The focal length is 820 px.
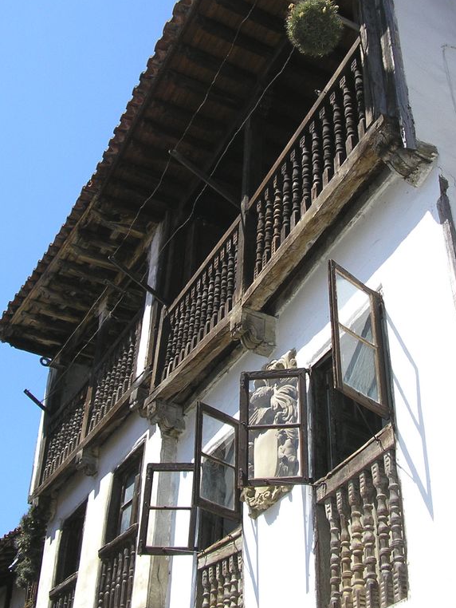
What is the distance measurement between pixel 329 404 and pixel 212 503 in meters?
1.28

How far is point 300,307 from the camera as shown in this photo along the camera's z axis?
7116mm

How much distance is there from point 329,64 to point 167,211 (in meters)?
3.05

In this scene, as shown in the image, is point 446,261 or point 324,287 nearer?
point 446,261

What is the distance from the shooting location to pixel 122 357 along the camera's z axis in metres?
10.8

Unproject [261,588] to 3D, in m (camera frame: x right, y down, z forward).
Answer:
(0.26, 2.21, 6.39)

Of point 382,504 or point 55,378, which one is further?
point 55,378

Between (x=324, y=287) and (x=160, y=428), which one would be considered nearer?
(x=324, y=287)

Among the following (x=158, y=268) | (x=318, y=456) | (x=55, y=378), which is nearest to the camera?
(x=318, y=456)

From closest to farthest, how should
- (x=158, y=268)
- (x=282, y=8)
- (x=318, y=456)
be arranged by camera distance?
(x=318, y=456) < (x=282, y=8) < (x=158, y=268)

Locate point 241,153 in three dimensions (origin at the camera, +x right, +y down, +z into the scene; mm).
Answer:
(175, -1883, 10265)

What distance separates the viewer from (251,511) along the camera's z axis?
6.71m

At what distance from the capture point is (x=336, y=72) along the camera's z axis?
693 cm

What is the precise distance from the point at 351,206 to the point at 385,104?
857 mm

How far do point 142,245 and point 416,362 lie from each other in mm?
6736

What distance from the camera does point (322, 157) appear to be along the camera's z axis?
278 inches

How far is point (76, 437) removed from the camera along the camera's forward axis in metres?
11.4

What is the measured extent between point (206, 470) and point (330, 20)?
4.15 meters

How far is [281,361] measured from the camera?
22.9 ft

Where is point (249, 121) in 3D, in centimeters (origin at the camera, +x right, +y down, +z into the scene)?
(24, -203, 913)

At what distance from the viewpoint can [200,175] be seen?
341 inches

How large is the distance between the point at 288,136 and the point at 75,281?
425 cm

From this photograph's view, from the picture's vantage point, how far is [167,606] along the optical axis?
782cm
